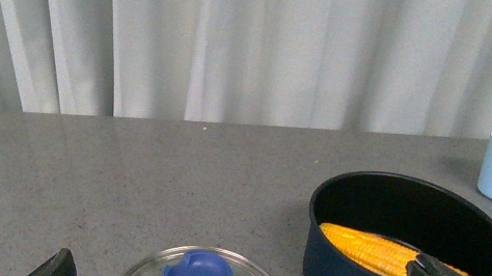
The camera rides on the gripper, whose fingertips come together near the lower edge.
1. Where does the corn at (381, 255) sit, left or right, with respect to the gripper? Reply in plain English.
Aligning the TCP with the corn at (381, 255) requires a shift to the right.
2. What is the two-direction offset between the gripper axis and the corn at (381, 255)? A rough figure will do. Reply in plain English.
The in-plane displacement from the gripper axis to the corn at (381, 255) amounts to 16 centimetres right and 18 centimetres down.
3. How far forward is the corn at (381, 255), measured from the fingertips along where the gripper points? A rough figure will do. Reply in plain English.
Ignoring sideways offset, the corn at (381, 255) is ahead of the fingertips along the gripper's pointing direction by 21 centimetres.
